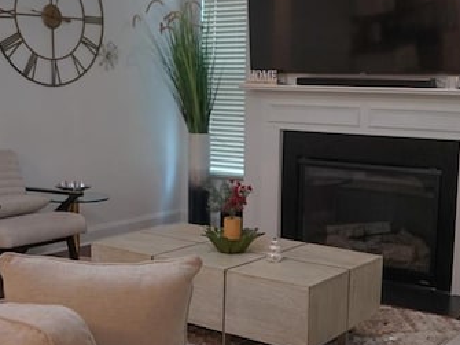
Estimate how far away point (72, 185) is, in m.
4.82
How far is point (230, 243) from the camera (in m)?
3.45
